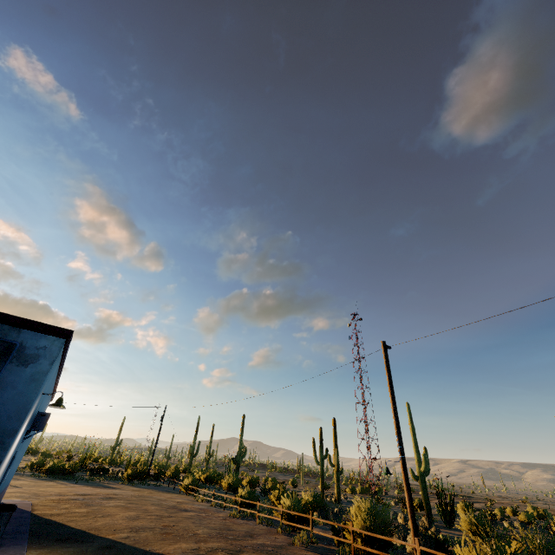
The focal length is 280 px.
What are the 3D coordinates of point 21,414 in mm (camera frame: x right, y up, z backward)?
(-6071, -3256, -6574)

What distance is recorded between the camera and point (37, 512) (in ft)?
41.4

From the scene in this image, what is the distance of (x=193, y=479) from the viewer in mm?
29828

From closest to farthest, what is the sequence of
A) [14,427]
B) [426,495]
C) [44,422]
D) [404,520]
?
[14,427], [44,422], [404,520], [426,495]

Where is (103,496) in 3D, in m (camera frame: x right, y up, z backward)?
(-11.85, -14.92, -18.91)

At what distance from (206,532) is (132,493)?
16.1 m

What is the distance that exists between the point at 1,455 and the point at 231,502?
21015 millimetres

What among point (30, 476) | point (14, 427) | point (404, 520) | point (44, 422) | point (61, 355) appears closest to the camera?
point (14, 427)

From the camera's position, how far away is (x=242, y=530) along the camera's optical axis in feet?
42.9

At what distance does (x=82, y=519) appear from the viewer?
39.2ft

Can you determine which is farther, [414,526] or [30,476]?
[30,476]

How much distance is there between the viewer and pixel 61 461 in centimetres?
3488

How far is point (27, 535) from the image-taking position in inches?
348

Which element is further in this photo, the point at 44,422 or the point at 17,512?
the point at 17,512

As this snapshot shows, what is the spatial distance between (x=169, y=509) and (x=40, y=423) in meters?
11.8

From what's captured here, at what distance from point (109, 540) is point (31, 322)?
25.1ft

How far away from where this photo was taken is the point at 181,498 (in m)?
24.5

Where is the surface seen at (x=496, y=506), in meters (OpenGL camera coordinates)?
(62.83, -65.57, -79.62)

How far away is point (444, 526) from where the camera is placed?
85.6 ft

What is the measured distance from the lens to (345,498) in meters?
42.6

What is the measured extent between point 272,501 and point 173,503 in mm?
9669

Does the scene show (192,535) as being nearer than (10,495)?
Yes

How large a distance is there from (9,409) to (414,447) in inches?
1337
